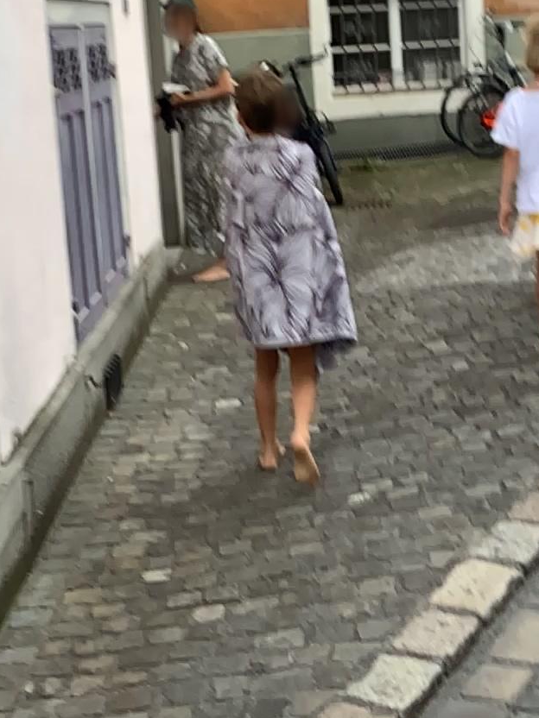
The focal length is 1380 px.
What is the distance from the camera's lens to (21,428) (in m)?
3.99

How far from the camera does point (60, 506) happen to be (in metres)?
4.27

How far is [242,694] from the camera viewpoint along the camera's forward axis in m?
2.97

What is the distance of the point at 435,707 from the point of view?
2.88 metres

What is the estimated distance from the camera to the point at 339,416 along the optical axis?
4.81 meters

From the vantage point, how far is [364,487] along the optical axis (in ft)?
13.3

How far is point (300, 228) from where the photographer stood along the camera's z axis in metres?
4.03

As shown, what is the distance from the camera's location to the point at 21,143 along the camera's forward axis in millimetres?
4164

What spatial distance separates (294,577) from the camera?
351 cm
